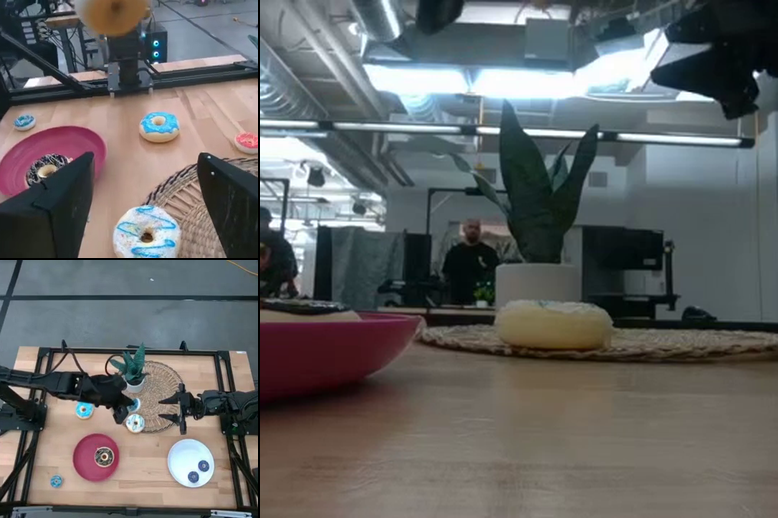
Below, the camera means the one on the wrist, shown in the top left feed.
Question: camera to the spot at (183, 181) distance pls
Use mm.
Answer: 380 millimeters.

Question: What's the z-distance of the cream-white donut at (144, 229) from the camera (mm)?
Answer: 293 millimeters.

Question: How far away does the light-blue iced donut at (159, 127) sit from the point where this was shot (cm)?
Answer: 47.0 centimeters.

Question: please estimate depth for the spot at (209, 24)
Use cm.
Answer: 423.5 centimeters.

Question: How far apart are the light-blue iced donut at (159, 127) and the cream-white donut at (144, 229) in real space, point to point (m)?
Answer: 0.225 meters.

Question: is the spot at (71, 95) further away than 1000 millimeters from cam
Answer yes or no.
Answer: No.

